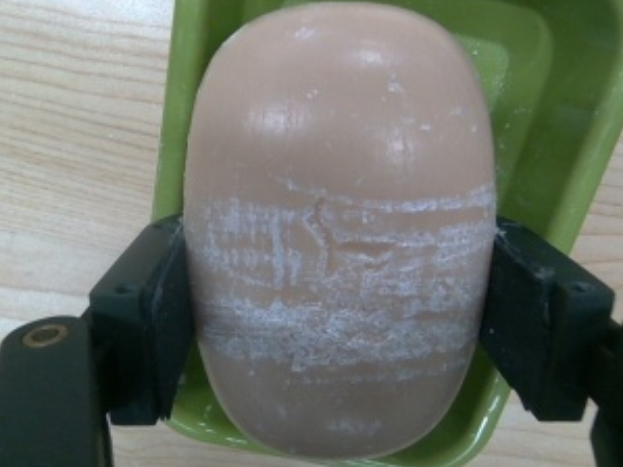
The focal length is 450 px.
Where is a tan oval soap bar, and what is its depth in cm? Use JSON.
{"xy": [340, 197], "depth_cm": 6.7}
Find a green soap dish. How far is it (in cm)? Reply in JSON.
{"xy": [555, 38], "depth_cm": 10.0}
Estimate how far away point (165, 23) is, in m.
0.12
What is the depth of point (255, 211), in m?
0.07
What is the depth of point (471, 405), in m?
0.12
